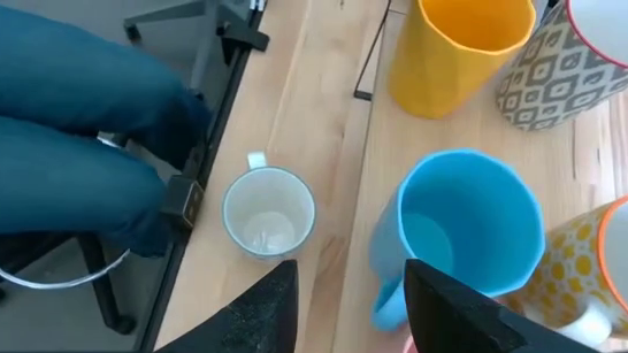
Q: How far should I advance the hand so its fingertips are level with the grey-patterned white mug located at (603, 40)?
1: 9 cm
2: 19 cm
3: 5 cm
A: 2: 19 cm
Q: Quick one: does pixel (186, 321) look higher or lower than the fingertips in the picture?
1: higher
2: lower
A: 2: lower
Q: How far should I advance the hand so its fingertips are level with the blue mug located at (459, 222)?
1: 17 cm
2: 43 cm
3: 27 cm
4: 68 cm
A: 1: 17 cm
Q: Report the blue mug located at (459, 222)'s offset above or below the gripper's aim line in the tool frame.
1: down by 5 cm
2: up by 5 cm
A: 1: down by 5 cm
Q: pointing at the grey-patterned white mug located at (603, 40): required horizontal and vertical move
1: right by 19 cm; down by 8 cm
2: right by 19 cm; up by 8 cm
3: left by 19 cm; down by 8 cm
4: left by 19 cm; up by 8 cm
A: 2: right by 19 cm; up by 8 cm
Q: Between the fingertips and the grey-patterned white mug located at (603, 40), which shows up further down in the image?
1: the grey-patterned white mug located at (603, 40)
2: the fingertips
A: 2: the fingertips
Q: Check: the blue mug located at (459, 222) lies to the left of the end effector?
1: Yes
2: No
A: 2: No
